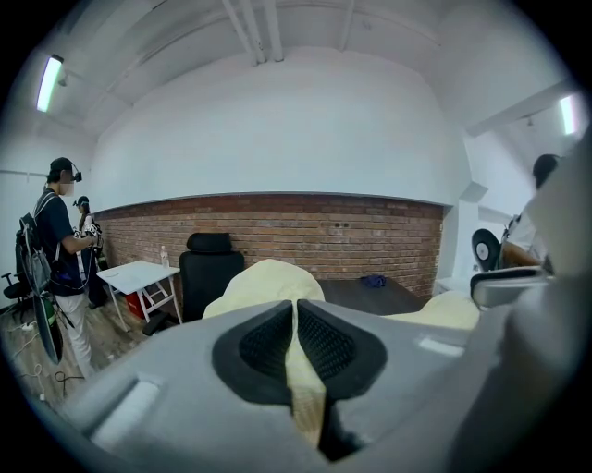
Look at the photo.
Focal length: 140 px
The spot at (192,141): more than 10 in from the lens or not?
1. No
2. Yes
2.
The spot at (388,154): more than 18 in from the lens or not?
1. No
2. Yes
2.
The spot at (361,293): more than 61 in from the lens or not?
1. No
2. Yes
1.
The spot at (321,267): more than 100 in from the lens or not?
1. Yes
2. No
2.
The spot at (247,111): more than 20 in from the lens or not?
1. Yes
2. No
1.
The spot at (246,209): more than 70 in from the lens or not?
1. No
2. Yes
1.
